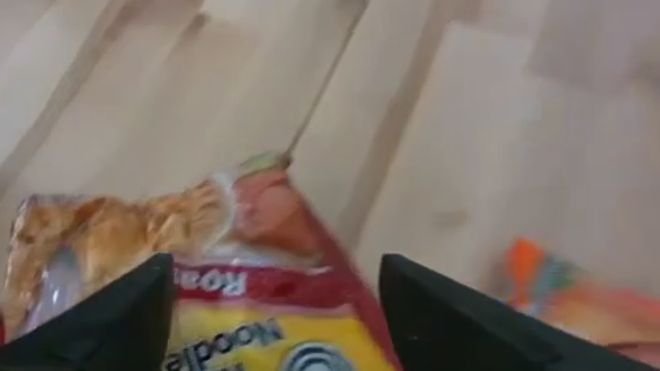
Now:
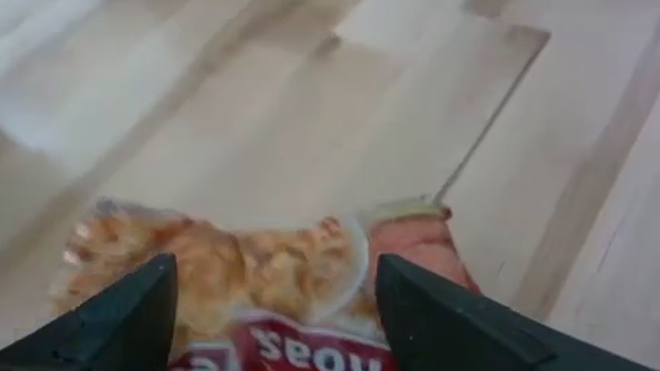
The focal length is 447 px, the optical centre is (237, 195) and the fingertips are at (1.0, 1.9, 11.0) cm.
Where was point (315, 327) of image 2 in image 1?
[201, 260]
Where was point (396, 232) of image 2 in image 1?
[252, 182]
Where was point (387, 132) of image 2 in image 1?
[249, 98]
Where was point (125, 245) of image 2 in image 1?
[57, 226]
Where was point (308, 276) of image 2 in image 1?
[192, 226]
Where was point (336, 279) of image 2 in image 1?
[213, 223]
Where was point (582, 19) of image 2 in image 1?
out of view
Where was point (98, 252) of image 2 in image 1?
[37, 235]
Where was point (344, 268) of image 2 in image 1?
[219, 214]
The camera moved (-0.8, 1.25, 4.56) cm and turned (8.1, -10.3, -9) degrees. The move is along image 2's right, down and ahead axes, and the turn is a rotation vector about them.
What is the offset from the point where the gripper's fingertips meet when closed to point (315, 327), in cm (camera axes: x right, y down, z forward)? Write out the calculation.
Same point in image 1: (201, 260)
Lens distortion: small
Without the rotation = (201, 260) rotated by (-8.1, 10.3, 9) degrees = (266, 326)
Disparity in x = 266 − 315 = -49 px
Pixels from centre = 266 − 237 = 29 px
Depth = (focal length × move right − pixels from centre × move ahead) ÷ disparity = (447 × (-0.8) − 29 × 4.56) ÷ (-49) = (-357.6 − 132.24) ÷ (-49) = -489.84 ÷ (-49) = 10.0 cm
Right of the camera = (x − centre x) × depth ÷ focal length = (315 − 237) × 10.0 ÷ 447 = 1.7 cm
Down from the camera = (y − centre y) × depth ÷ focal length = (327 − 195) × 10.0 ÷ 447 = 3.0 cm
Offset = (right, down, depth) − fingertips = (1.7, 3.0, 10.0) − (1.0, 1.9, 11.0) = (0.7, 1.1, -1.0) cm
Is that point where the fingertips would close? yes
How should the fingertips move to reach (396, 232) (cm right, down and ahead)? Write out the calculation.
Same point in image 1: (252, 182)
Lens distortion: small
Without the rotation = (252, 182) rotated by (-8.1, 10.3, 9) degrees = (331, 255)
Disparity in x = 331 − 396 = -65 px
Pixels from centre = 331 − 237 = 94 px
Depth = (focal length × move right − pixels from centre × move ahead) ÷ disparity = (447 × (-0.8) − 94 × 4.56) ÷ (-65) = (-357.6 − 428.64) ÷ (-65) = -786.24 ÷ (-65) = 12.1 cm
Right of the camera = (x − centre x) × depth ÷ focal length = (396 − 237) × 12.1 ÷ 447 = 4.3 cm
Down from the camera = (y − centre y) × depth ÷ focal length = (232 − 195) × 12.1 ÷ 447 = 1.0 cm
Offset = (right, down, depth) − fingertips = (4.3, 1.0, 12.1) − (1.0, 1.9, 11.0) = (3.3, -0.9, 1.1) cm
Is that point where the fingertips would close? maybe
